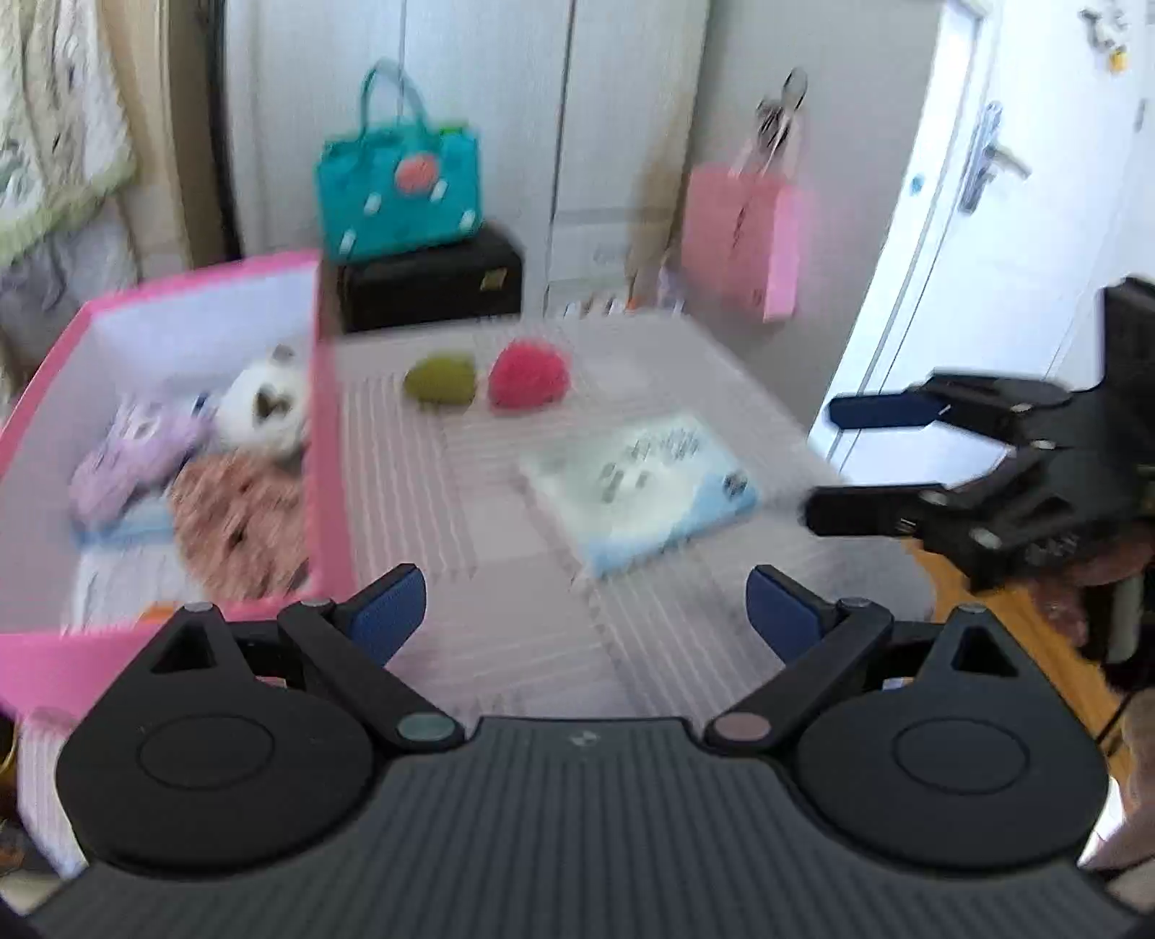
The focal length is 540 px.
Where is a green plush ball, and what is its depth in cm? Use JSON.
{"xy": [442, 378], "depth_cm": 37.2}
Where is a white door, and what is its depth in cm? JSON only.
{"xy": [974, 239], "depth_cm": 75.7}
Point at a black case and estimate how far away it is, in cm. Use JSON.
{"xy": [432, 282], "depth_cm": 92.3}
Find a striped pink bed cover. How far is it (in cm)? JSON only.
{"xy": [504, 505], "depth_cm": 32.7}
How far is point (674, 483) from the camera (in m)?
0.33
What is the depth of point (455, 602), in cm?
27.1
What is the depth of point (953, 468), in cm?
128.3
